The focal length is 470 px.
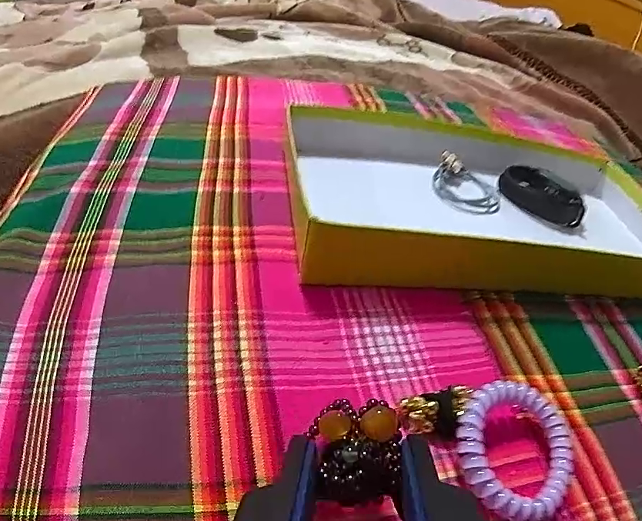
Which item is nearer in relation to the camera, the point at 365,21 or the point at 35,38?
the point at 35,38

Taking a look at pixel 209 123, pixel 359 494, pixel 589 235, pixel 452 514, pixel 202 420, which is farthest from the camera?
pixel 209 123

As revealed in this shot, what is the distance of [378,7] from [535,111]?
73.8cm

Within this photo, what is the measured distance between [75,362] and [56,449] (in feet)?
0.123

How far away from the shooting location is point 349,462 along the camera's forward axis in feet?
0.364

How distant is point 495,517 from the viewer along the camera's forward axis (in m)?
0.134

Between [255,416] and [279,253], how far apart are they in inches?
3.65

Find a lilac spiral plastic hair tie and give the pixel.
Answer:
(513, 450)

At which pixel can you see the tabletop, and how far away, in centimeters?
[121, 327], 17.7 centimeters

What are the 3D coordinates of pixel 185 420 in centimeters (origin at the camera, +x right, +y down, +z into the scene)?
(-4.7, 5.3, 14.9)

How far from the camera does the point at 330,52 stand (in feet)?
2.524

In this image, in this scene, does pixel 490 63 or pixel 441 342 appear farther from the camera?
pixel 490 63

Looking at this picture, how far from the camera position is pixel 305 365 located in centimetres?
17.7

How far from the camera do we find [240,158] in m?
0.303

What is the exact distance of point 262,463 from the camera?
0.141 meters

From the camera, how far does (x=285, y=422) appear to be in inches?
6.09

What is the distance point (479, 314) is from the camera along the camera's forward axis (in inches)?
8.47

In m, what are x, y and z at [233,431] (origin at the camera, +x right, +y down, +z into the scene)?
(-0.030, 0.056, 0.149)

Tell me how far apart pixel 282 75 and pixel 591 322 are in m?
0.573
